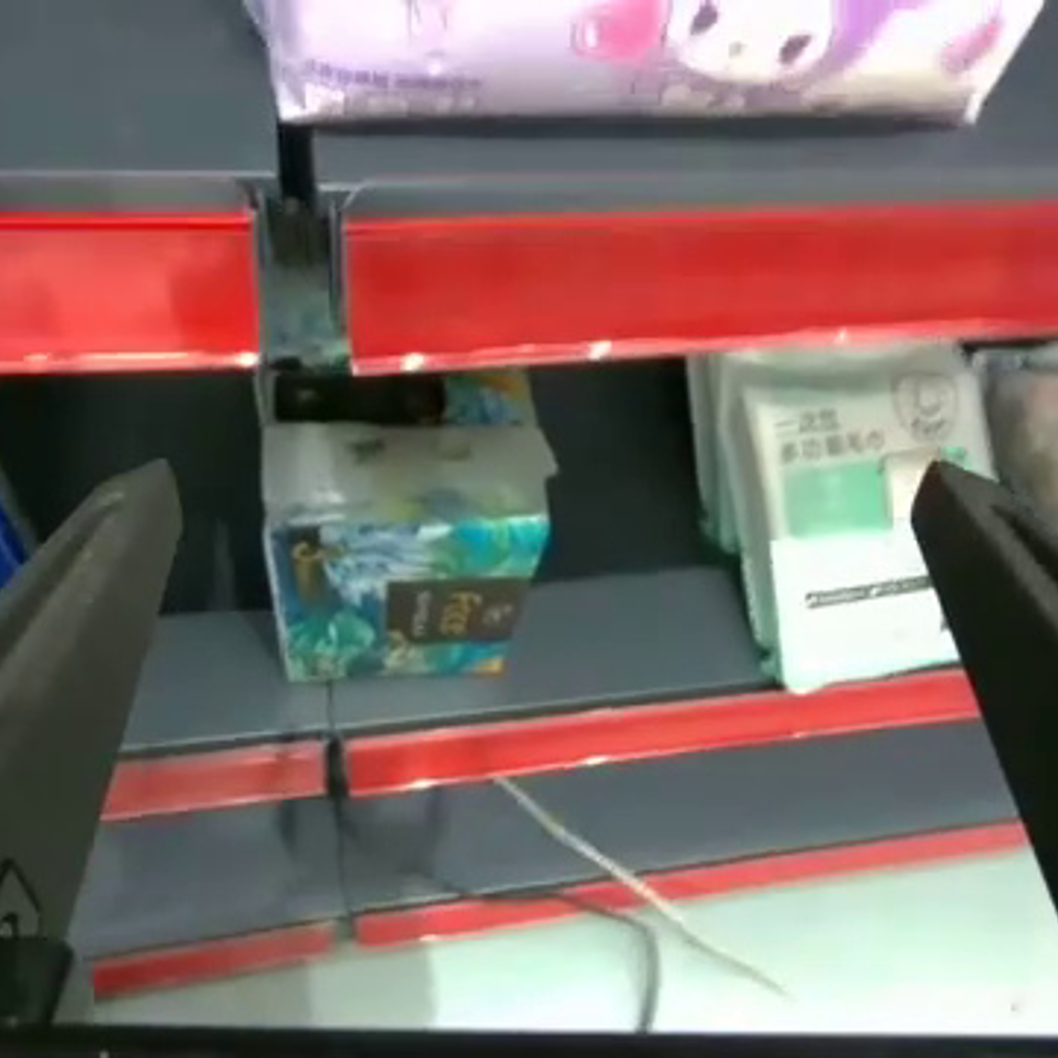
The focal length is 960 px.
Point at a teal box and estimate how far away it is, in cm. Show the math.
Location: (407, 504)
Edges: (268, 552), (542, 552)
Size in the image = 542 − 268 = 274 px
Physical size ≈ 13.6 cm
Distance from the camera = focal length × physical size ÷ size in the image = 960 × 13.6 ÷ 274 = 47.6 cm
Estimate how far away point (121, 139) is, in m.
0.242
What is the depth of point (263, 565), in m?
0.653
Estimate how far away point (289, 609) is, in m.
0.516
